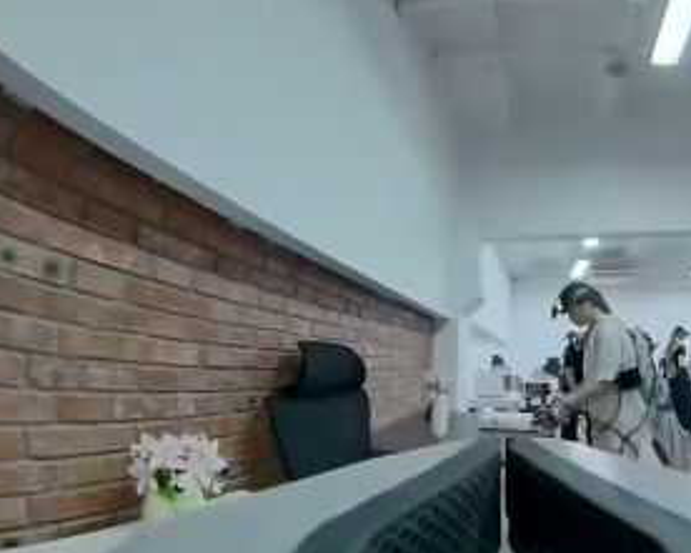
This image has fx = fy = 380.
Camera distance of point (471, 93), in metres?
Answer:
2.69m
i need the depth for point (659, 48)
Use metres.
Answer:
1.43m
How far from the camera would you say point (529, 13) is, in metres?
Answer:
1.80m
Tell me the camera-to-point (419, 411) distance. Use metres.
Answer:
2.44m
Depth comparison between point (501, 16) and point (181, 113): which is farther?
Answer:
point (501, 16)
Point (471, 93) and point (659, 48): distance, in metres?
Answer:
1.48m
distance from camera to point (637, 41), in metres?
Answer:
1.62m
